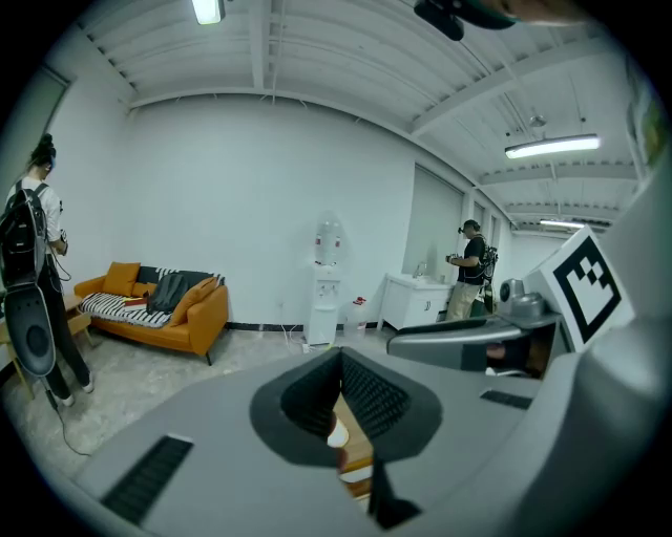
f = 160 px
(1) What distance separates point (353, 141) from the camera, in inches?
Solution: 61.7
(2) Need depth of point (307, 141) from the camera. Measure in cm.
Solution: 142.7
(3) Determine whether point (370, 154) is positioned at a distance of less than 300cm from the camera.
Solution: yes
